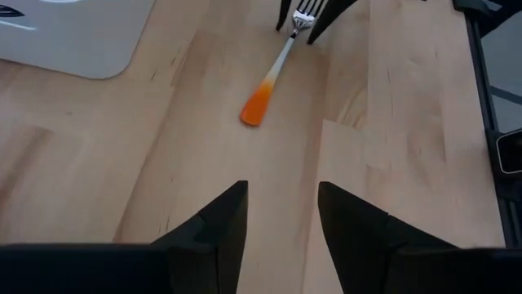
The gap between the jaw tips and the orange-handled fork is about 25 centimetres.
